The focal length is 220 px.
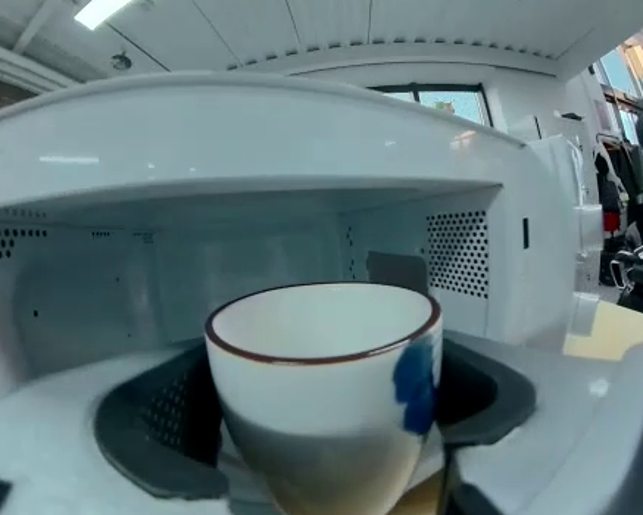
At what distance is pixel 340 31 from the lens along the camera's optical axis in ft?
5.48

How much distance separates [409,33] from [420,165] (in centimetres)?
307.7

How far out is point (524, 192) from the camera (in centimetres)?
11.6

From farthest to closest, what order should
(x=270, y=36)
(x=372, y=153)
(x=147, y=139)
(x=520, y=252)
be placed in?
(x=270, y=36), (x=520, y=252), (x=372, y=153), (x=147, y=139)

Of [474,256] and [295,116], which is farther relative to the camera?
[474,256]

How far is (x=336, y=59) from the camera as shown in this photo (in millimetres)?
1986

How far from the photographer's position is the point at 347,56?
6.433ft

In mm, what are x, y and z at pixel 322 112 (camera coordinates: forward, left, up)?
(64, -1, 48)

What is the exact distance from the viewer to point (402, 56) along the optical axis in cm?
188.5

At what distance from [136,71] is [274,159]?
353.6 centimetres

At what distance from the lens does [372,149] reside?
0.07 meters

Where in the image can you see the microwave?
[211, 237]

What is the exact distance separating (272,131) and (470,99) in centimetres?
350.3

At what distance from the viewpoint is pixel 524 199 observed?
116 mm

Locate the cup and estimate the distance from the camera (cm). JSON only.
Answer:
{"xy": [318, 399], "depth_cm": 5.3}

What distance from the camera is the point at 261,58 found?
2.00m

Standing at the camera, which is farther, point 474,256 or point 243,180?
point 474,256

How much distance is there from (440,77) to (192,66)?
313.6 cm

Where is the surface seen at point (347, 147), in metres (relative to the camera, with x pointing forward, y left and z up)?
(0.070, -0.009, 0.037)
